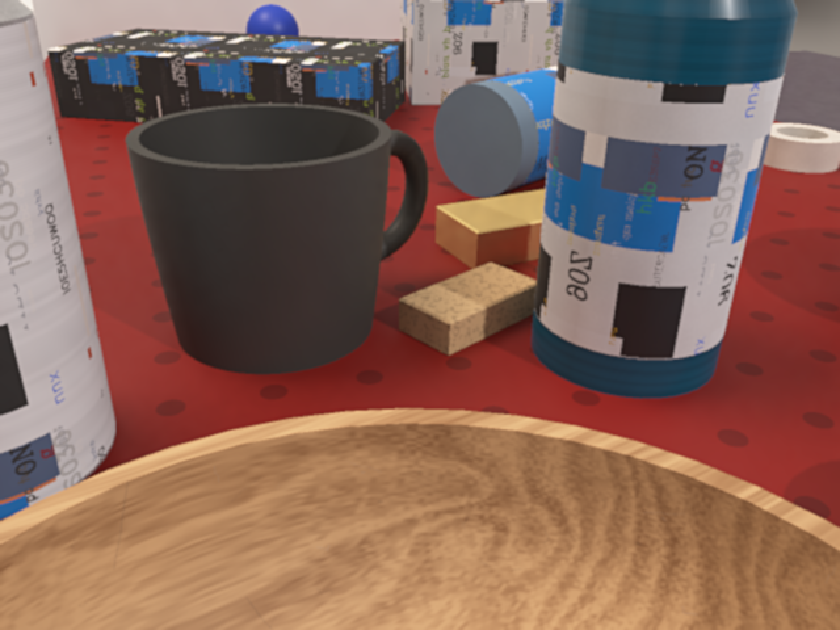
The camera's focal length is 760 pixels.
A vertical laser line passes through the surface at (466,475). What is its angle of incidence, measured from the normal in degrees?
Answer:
83
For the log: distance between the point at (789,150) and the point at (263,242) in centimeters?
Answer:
38.8
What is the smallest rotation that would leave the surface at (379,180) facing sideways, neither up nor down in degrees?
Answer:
5
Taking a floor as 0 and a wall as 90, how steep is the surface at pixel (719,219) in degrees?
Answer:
90
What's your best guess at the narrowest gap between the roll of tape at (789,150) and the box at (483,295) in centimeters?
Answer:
27.9
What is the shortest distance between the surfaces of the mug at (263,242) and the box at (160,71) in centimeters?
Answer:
22.9
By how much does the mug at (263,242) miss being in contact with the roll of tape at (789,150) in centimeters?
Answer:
28.8
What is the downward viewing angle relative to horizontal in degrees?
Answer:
27
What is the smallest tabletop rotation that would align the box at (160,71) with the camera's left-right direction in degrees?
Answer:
11
